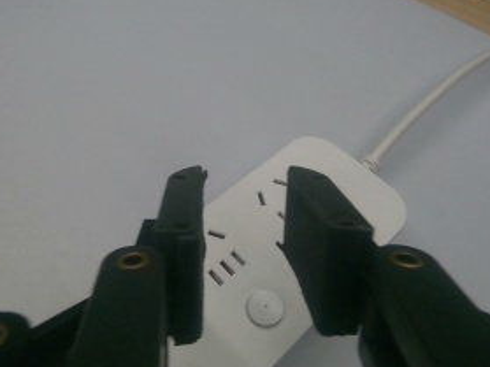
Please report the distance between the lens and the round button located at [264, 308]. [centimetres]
Approximately 15 cm.
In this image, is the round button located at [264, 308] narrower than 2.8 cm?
yes
